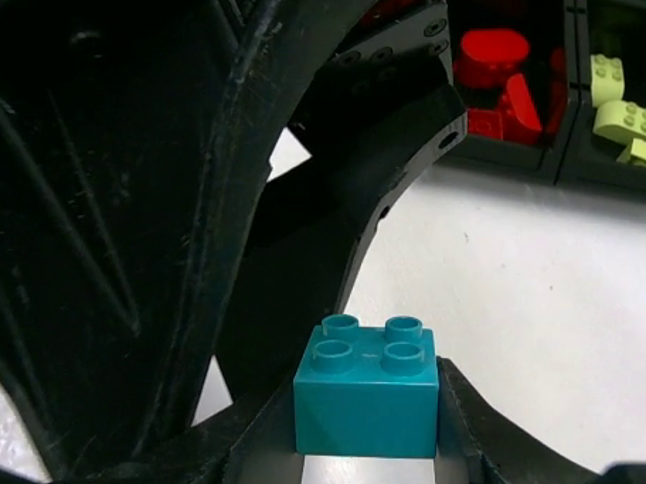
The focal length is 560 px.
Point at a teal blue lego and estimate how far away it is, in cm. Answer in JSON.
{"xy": [366, 395], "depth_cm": 11.9}
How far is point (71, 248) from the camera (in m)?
0.091
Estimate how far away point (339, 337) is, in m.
0.137
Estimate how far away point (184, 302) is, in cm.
8.9
